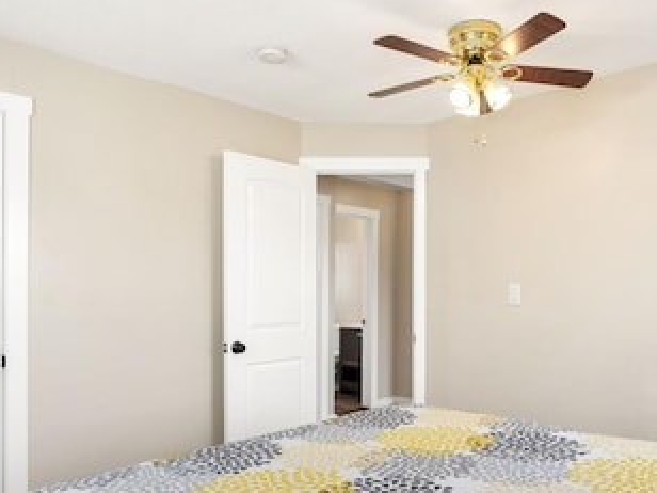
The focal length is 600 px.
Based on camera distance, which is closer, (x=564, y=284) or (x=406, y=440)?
(x=406, y=440)

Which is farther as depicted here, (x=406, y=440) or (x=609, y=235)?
(x=609, y=235)

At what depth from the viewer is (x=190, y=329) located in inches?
144

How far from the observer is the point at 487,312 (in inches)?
144

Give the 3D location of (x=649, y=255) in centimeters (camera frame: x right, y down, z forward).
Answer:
(167, 4, 294)

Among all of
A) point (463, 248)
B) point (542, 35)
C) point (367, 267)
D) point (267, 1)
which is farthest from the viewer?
point (367, 267)

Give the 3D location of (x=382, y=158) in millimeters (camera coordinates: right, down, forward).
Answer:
(387, -573, 4094)

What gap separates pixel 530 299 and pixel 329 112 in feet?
5.68

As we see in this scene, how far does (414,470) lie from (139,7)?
2.15m

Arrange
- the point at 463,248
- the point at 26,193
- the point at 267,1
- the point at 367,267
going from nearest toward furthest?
the point at 267,1
the point at 26,193
the point at 463,248
the point at 367,267

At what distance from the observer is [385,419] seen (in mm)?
2415

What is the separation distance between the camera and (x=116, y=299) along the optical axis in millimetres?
3369

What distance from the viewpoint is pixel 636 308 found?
2973 mm

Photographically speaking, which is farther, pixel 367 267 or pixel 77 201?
pixel 367 267

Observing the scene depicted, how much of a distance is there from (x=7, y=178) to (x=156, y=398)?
1.32 meters

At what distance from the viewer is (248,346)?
3.70 metres

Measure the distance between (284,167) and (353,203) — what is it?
1954 millimetres

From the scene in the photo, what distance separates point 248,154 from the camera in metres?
3.95

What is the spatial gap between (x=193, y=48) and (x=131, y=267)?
3.88 ft

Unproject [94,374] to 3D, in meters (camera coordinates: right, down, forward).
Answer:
(-1.17, 0.67, 3.26)

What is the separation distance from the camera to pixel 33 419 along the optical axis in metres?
3.02

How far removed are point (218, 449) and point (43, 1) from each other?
6.33 feet

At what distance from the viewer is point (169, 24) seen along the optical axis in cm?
286
